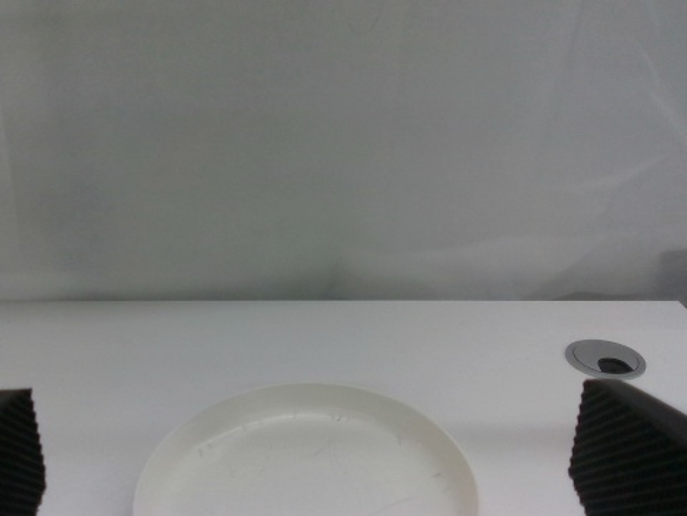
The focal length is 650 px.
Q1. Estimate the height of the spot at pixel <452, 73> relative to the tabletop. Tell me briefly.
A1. Its height is 8.0 in.

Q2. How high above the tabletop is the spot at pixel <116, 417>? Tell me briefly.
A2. It's 0.0 in up.

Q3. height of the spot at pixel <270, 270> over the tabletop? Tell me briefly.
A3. It's 1.0 in up.

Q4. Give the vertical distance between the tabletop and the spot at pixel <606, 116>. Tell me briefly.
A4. Its height is 6.4 in.

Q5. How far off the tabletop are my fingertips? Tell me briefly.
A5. The drop is 7.4 in.

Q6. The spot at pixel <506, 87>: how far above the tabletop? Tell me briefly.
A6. Its height is 7.5 in.

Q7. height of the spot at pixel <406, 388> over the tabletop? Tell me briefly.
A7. Its height is 0.0 in.

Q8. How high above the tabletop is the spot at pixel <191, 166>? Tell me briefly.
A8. Its height is 5.1 in.

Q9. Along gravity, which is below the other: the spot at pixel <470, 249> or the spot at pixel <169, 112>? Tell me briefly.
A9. The spot at pixel <470, 249> is lower.

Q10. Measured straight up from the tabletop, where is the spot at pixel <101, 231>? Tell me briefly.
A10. Its height is 2.7 in.

